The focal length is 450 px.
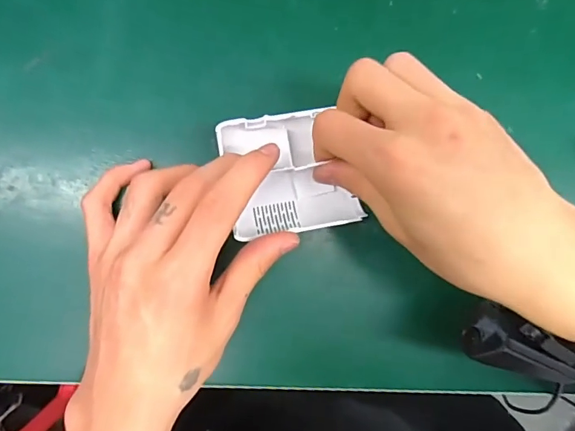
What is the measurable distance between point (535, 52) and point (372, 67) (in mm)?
171

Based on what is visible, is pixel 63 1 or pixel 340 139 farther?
pixel 63 1

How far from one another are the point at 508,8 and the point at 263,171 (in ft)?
0.731

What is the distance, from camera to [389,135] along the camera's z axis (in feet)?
0.655

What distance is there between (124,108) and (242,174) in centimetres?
10.1

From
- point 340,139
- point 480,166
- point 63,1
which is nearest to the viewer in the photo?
point 480,166

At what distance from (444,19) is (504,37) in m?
0.048

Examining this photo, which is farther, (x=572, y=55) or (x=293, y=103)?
(x=572, y=55)

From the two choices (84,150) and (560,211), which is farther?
(84,150)

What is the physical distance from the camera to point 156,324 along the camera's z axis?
21.1 cm

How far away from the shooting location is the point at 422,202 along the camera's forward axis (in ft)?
0.645

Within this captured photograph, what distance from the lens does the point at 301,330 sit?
1.017 ft

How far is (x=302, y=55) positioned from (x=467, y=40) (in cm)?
11.8

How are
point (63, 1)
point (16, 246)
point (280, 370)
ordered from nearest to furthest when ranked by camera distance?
point (63, 1) < point (280, 370) < point (16, 246)

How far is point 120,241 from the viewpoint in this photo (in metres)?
0.230

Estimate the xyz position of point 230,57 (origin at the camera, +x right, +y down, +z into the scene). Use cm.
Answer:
(-3.6, -9.7, 27.2)

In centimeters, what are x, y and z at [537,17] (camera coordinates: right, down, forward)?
(17.6, -14.0, 31.3)

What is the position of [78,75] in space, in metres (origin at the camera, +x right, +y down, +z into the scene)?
(-0.123, -0.082, 0.260)

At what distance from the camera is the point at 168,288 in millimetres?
206

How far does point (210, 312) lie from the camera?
0.752ft

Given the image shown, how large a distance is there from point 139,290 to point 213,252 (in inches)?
1.50

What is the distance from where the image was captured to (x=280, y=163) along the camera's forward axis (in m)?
0.265

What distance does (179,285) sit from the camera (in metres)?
0.208
